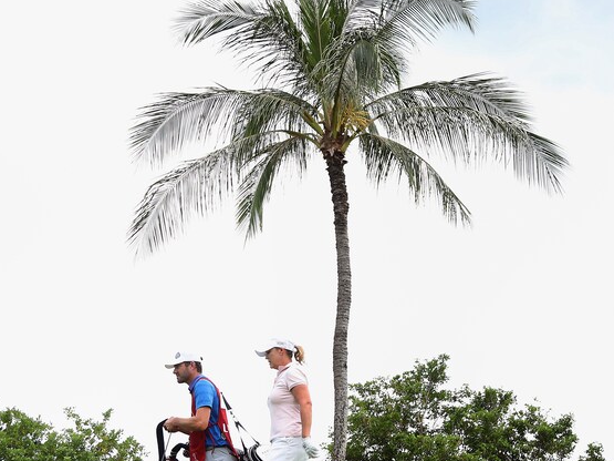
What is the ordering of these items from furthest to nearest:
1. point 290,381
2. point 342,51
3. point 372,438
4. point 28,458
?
point 372,438, point 28,458, point 342,51, point 290,381

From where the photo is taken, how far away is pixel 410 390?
103 feet

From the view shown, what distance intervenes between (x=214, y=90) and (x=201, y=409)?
11248 mm

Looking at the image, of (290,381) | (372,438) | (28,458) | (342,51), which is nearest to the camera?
(290,381)

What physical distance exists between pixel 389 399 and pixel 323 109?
13429 millimetres

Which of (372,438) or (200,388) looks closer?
(200,388)

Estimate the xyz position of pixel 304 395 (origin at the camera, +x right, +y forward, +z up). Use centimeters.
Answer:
(-2, 1025, -162)

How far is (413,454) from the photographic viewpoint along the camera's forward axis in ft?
97.0

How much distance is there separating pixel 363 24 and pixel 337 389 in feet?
23.9

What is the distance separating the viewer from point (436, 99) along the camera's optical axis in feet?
68.1

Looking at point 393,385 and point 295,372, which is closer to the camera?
point 295,372

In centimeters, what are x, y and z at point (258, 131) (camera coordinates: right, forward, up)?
(-97, 2071, 196)

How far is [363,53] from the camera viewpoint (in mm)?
18227

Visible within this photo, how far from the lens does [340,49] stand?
19.0 m

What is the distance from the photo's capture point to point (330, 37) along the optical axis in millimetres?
21145

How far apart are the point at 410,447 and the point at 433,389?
2708 mm

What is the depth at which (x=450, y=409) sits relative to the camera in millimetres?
31290

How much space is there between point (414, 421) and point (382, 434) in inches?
47.1

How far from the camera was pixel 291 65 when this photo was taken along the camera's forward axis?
21.2 metres

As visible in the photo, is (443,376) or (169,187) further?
(443,376)

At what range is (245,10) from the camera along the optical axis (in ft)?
70.2

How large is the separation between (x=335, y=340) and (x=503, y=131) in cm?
518

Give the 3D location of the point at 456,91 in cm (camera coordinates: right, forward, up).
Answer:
(290, 2074, 270)
